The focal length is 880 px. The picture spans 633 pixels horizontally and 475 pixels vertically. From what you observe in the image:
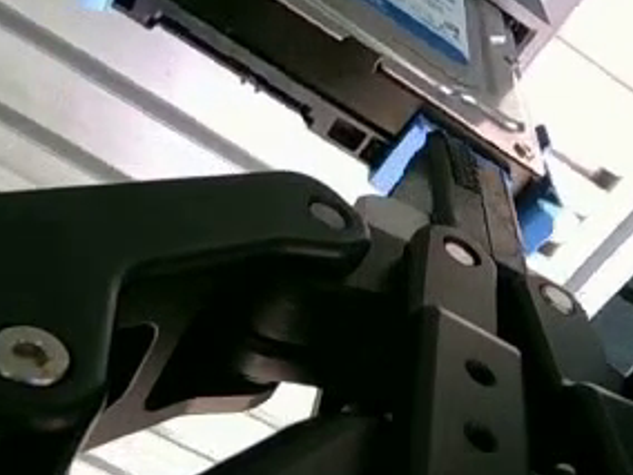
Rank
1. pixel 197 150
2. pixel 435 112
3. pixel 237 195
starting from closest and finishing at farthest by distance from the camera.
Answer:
pixel 237 195
pixel 435 112
pixel 197 150

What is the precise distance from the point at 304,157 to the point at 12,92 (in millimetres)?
122

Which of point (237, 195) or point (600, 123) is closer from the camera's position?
point (237, 195)

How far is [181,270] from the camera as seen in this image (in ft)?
0.315

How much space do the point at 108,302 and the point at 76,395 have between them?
13 mm

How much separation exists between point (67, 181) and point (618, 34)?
0.238 meters

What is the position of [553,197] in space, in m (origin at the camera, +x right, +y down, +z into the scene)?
(0.054, -0.009, 0.197)

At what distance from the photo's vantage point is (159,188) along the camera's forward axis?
105mm

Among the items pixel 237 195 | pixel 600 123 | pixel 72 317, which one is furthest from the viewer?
pixel 600 123

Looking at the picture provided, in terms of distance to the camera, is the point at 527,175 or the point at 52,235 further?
the point at 527,175

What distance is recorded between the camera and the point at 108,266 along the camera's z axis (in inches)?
3.53

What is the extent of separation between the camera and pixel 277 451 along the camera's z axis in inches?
3.21

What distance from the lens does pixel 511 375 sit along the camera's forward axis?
0.095 metres

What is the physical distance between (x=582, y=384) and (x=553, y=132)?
272 mm

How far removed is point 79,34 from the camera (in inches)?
14.08

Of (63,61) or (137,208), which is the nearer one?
(137,208)

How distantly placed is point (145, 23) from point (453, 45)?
78 mm

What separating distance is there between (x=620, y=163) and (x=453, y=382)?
0.298m

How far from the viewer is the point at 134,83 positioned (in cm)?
36.6

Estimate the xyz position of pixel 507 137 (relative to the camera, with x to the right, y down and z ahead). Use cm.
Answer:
(4.4, -2.3, 20.0)

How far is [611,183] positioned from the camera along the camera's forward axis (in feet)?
1.200

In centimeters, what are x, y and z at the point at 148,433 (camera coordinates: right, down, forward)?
(-8.6, 10.1, 46.2)

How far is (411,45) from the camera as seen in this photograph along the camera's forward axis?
0.204 m
